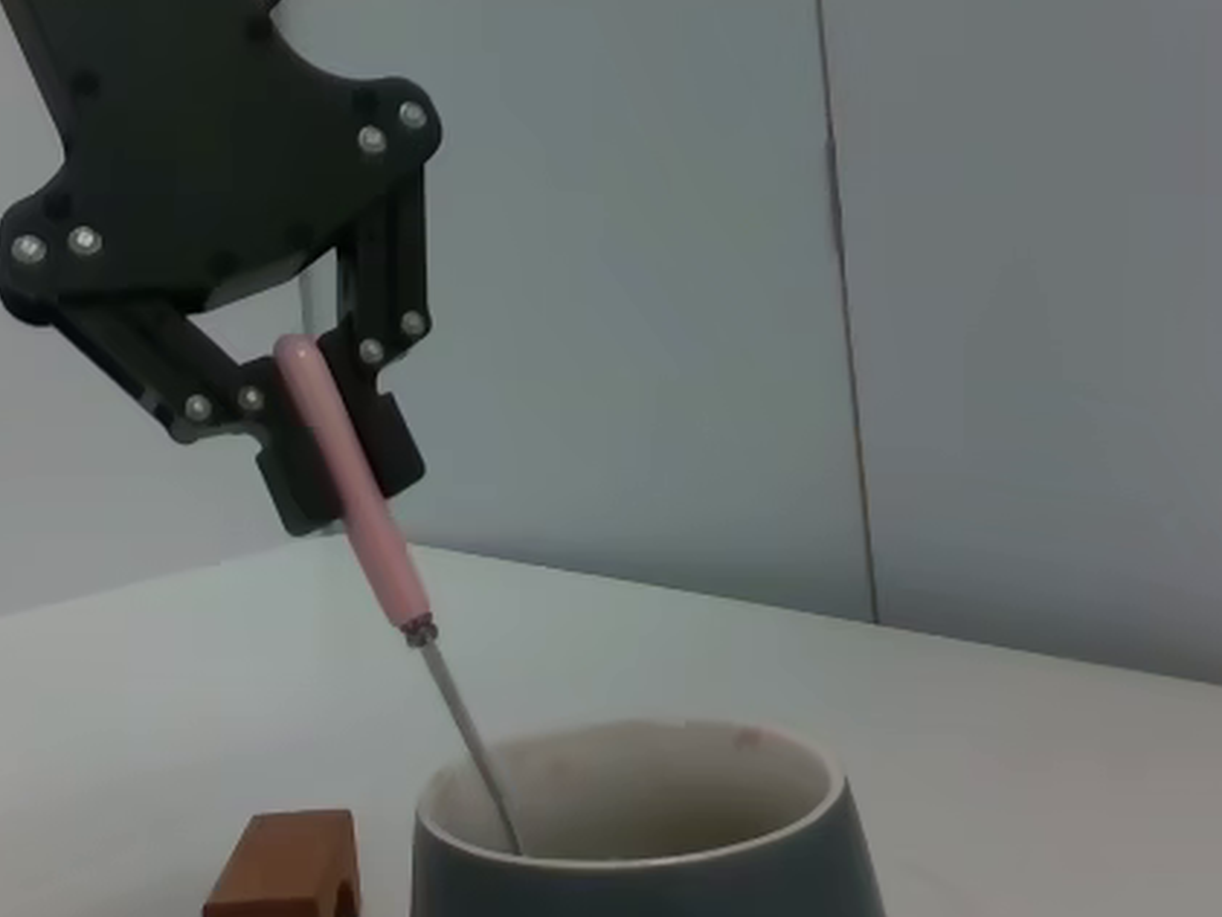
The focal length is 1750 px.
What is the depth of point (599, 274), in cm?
86.6
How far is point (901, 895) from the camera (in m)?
0.48
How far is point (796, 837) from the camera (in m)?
0.30
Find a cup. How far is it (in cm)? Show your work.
Pixel: (692, 886)
Endpoints: (416, 876), (872, 876)
Span in the image = 872 − 416 = 456 px
True span ≈ 8.0 cm
Distance = focal length × true span ÷ span in the image = 1750 × 8.0 ÷ 456 = 30.7 cm
